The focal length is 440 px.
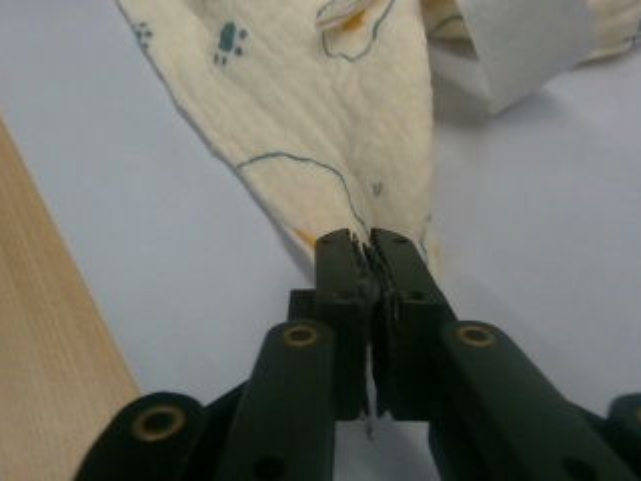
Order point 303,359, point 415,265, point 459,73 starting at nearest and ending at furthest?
point 303,359 < point 415,265 < point 459,73

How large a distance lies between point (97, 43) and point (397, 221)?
0.176 meters

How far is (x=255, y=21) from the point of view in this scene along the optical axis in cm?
18.9

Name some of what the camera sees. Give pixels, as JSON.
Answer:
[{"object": "grey strip", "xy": [519, 39]}]

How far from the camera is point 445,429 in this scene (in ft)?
0.224

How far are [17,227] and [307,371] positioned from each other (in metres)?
0.156

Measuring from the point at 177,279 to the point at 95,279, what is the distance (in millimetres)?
31

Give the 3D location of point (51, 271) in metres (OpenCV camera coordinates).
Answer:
(-0.097, 0.011, 0.156)

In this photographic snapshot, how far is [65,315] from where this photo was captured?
0.149 metres

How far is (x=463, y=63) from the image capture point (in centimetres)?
18.5

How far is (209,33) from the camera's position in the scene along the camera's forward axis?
0.195 metres

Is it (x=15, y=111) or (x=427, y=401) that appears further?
(x=15, y=111)

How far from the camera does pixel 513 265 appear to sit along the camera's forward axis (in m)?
0.143

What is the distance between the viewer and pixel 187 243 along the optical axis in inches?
6.14

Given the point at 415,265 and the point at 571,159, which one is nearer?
the point at 415,265

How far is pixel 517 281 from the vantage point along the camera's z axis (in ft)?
0.459

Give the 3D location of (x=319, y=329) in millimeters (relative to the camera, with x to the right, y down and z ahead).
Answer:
(0, 15, 72)

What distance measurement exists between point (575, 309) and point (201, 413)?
0.123m
